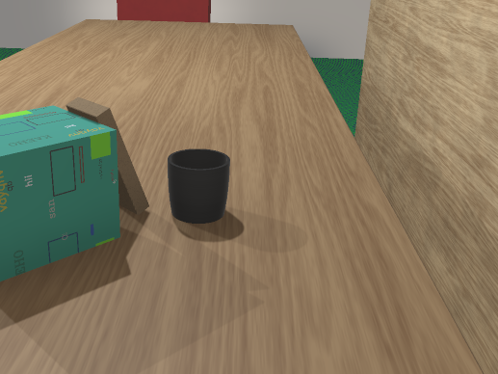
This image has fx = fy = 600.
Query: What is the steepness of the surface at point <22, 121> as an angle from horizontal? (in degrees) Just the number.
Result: 0
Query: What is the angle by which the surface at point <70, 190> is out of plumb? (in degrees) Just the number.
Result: 0
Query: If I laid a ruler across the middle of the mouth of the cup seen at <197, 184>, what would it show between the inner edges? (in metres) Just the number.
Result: 0.044
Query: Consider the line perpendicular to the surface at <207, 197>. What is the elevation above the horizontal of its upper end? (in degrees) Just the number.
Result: 3
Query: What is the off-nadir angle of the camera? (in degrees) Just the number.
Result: 68
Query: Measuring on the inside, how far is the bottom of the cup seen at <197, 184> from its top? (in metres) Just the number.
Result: 0.039
